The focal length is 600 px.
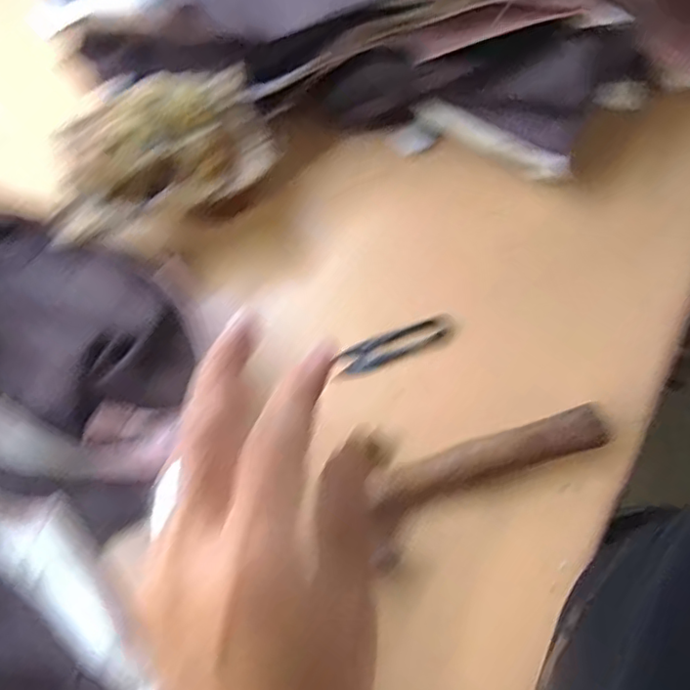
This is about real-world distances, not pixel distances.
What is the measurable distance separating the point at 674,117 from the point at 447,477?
1.340 ft

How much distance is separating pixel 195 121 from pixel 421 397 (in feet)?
0.911

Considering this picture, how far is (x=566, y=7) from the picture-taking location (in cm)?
45.8

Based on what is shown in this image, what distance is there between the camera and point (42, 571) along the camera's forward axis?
1.466 feet

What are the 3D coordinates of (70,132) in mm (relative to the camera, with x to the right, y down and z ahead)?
(-210, -164, 477)

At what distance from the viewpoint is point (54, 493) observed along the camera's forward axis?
18.29 inches

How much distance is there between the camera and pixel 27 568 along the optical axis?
0.446m

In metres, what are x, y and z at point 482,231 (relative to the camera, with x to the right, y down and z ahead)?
(0.127, -0.104, 0.540)

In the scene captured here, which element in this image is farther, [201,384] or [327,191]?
[327,191]

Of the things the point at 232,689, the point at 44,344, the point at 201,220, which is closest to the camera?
the point at 232,689

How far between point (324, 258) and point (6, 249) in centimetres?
28.9

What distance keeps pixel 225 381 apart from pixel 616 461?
0.362 m

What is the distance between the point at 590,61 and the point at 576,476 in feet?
1.127

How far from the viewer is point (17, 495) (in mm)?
460

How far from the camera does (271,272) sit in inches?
22.83

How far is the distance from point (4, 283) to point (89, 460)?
0.637 ft

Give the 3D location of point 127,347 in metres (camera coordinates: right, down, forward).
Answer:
(-0.168, 0.002, 0.477)

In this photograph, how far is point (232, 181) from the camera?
499 millimetres

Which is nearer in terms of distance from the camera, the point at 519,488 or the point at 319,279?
the point at 519,488

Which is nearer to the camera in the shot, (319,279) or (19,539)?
(19,539)

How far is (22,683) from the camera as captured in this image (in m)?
0.437

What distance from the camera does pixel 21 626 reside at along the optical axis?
1.501 ft

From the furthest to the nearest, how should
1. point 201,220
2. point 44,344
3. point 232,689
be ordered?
1. point 201,220
2. point 44,344
3. point 232,689
